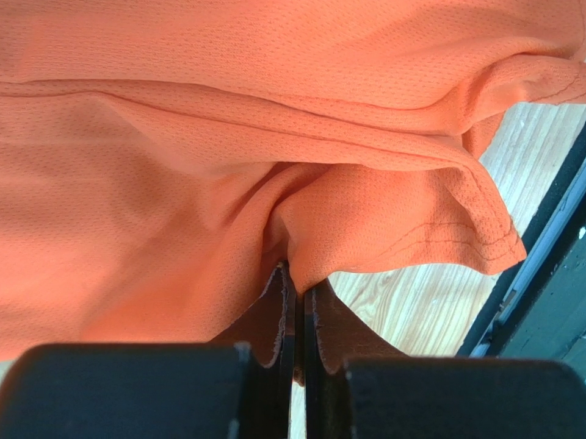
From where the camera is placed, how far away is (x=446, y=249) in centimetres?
14.7

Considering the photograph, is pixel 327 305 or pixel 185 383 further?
pixel 327 305

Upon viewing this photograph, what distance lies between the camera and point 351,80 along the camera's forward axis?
0.110 m

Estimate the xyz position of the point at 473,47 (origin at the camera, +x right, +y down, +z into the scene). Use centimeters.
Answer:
(5.1, -4.8, 10.9)

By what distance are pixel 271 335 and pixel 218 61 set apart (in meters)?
0.072

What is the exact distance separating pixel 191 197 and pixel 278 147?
0.041 m

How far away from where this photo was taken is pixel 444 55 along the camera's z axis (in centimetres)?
10.9

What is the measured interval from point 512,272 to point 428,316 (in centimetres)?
6.7

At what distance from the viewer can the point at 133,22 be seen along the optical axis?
0.102 m

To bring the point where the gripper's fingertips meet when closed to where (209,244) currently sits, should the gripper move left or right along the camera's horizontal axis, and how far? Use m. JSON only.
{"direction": "left", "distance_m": 0.035}

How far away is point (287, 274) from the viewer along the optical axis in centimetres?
12.6

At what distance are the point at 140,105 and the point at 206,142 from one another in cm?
2.1

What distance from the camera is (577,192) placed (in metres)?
0.212

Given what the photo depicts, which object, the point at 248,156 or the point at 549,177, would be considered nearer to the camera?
the point at 248,156

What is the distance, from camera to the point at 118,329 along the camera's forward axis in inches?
6.05

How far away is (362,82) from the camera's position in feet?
0.361

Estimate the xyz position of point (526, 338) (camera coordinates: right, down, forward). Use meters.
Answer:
(0.163, 0.083, 0.269)

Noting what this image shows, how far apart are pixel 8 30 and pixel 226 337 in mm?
93

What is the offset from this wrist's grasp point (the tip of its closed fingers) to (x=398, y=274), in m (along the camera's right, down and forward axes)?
(0.049, 0.007, 0.047)

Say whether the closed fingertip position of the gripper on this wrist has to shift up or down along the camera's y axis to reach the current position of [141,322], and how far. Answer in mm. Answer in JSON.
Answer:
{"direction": "down", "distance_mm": 19}

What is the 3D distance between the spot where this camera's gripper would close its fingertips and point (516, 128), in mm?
107

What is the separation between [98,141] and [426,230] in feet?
0.371

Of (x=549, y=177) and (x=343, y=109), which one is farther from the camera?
(x=549, y=177)

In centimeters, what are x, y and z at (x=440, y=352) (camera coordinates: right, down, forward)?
(9.5, 8.6, 25.2)

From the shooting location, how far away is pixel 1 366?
0.166 meters

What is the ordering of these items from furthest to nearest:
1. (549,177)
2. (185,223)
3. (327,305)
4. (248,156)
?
1. (549,177)
2. (185,223)
3. (248,156)
4. (327,305)

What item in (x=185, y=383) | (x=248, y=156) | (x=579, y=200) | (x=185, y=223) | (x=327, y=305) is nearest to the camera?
(x=185, y=383)
